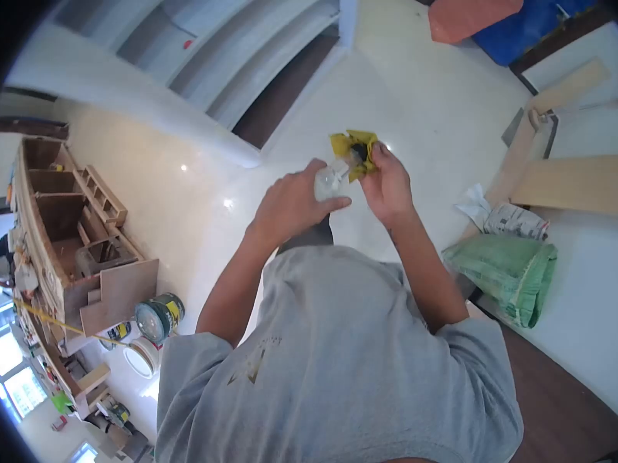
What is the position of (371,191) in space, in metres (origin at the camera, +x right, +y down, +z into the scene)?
(0.106, -0.070, 0.390)

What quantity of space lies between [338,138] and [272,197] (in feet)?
0.50

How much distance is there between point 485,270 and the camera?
1.00 metres

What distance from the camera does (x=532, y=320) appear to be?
65.2 centimetres

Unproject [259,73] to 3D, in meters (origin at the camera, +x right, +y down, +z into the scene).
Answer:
(-0.257, -0.779, 0.959)

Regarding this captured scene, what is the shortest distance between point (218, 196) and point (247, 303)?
1.20 metres

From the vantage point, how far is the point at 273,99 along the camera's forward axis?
110.5 cm

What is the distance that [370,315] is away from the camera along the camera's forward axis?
1.005ft

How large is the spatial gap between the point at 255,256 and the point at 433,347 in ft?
0.87

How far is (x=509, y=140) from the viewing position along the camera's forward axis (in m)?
1.15

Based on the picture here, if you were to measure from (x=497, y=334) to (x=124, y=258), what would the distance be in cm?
206.5

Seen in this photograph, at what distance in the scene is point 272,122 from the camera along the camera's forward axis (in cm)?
122.8

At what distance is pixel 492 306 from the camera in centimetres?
98.6

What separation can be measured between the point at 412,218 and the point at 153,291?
193.5cm

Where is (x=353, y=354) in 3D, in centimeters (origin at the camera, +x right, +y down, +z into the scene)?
(4.5, 12.9, 22.1)

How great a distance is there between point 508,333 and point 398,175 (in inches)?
44.84

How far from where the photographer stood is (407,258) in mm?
369

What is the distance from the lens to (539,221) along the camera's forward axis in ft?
2.90
